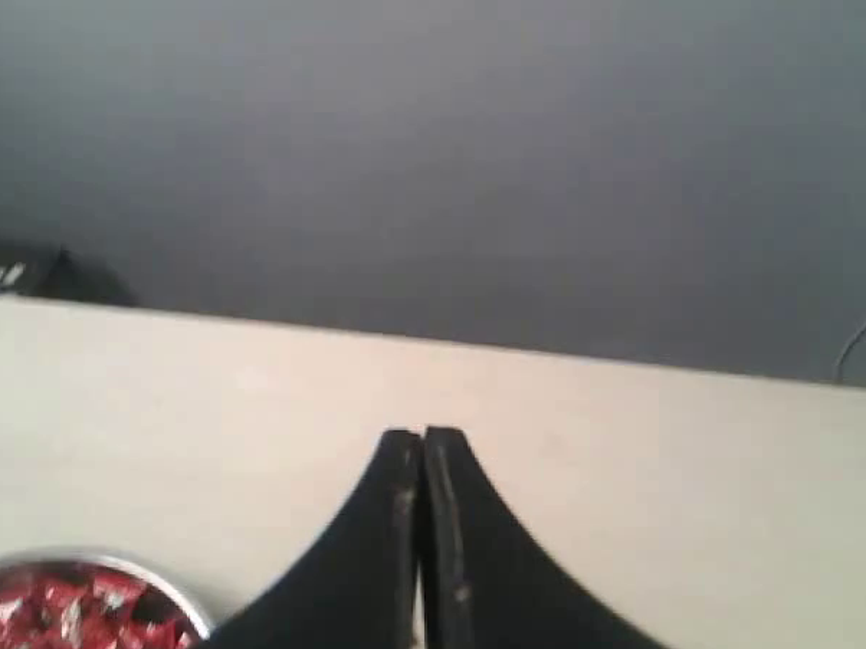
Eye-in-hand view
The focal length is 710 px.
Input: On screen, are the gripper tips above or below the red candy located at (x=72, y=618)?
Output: Above.
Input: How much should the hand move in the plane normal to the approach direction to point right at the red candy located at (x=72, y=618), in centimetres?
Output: Left by 19.3cm, then down by 23.7cm.
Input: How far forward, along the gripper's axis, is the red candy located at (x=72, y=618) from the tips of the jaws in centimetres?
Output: 20.8cm.
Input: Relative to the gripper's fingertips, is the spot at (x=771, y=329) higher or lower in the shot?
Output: Higher.
